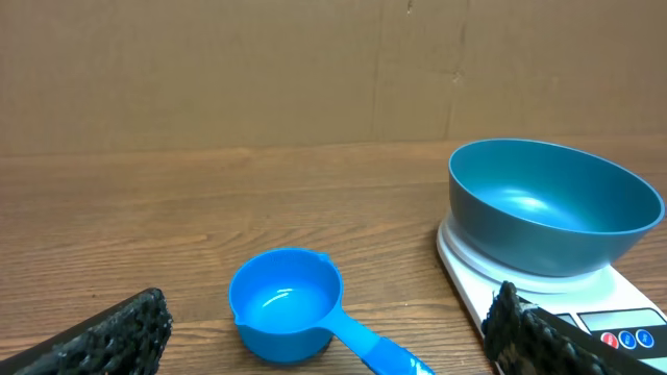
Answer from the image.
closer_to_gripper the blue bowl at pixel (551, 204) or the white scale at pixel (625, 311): the white scale
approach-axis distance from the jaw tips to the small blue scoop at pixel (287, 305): 0.143 m
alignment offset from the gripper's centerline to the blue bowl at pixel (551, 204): right by 0.237 m, down by 0.105 m
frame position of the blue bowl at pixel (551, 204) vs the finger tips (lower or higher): higher
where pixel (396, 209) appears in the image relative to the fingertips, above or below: above
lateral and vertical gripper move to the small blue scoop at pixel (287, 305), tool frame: left by 0.040 m, down by 0.143 m
